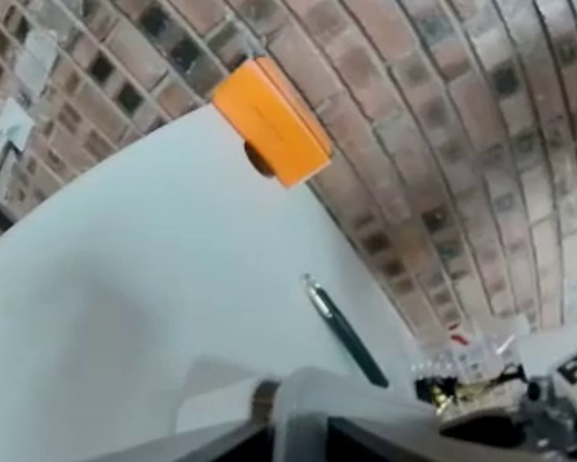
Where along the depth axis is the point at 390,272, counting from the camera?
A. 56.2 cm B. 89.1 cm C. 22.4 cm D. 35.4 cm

A.

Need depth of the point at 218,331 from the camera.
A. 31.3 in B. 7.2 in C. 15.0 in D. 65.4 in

B.

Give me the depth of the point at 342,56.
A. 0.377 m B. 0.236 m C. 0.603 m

A.

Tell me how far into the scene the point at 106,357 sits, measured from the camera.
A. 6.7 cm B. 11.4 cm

B.

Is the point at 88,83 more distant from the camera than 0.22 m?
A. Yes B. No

A.

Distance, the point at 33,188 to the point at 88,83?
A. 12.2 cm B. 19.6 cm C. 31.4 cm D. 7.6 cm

C.

